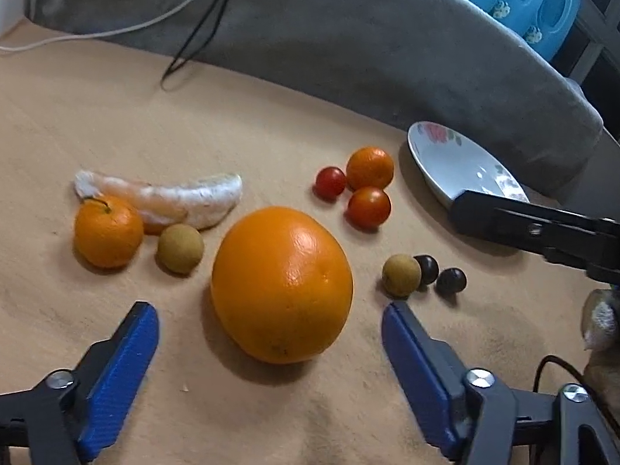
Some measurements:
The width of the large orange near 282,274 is 2.5 inches.
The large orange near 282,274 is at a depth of 5.3 inches.
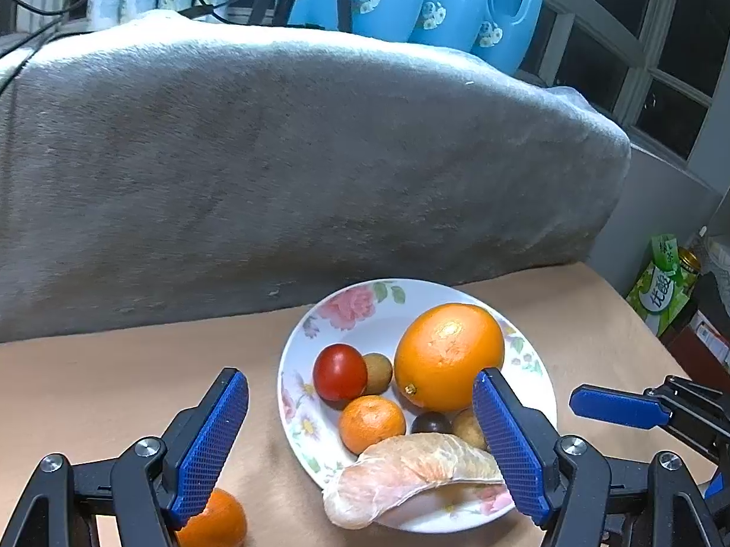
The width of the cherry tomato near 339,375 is 1.2 inches.
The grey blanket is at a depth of 6.5 inches.
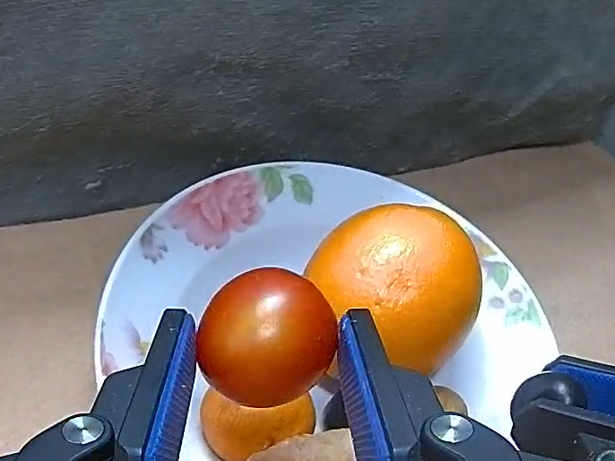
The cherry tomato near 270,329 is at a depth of 4.5 inches.
